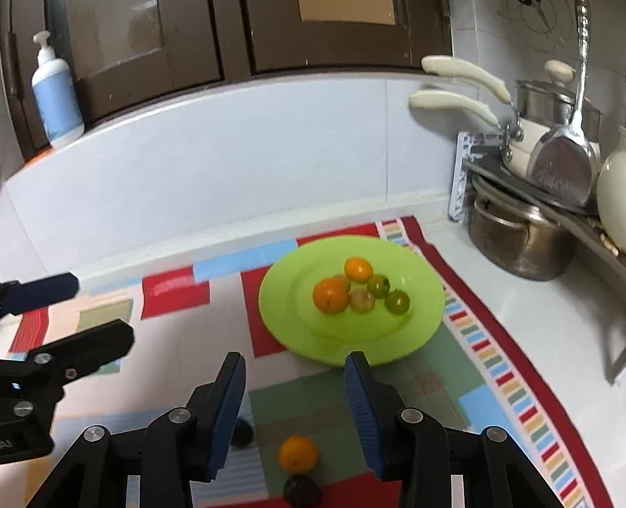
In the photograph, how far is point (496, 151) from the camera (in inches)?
16.37

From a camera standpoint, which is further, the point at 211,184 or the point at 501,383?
the point at 211,184

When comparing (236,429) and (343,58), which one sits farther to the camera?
(343,58)

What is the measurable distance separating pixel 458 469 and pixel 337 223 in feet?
1.319

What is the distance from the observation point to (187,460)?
5.8cm

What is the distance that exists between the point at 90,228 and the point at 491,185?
583 mm

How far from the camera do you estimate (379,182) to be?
0.449 meters

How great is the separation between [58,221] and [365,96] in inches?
19.06

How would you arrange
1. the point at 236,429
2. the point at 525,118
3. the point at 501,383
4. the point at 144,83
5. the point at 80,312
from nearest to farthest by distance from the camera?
the point at 236,429, the point at 501,383, the point at 525,118, the point at 144,83, the point at 80,312

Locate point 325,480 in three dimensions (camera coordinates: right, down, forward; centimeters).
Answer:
(1.3, 17.8, 18.5)

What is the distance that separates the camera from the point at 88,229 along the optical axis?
350 millimetres

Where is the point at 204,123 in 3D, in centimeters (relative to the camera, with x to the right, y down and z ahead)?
(-13.3, -16.8, 33.3)

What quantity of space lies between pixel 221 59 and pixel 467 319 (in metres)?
0.476

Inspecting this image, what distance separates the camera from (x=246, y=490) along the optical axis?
0.582 ft

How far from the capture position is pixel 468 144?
401 millimetres

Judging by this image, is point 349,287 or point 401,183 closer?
point 349,287

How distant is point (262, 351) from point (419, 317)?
175 mm

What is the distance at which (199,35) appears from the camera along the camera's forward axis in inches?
12.36

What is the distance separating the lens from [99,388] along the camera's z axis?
0.833 feet

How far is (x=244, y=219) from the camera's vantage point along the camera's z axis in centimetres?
42.3

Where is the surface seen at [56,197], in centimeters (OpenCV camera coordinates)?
(-36.6, -9.3, 30.5)

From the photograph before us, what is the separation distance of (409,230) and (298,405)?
12.47 inches

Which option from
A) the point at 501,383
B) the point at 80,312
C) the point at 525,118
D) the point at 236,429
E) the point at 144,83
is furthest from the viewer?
the point at 80,312
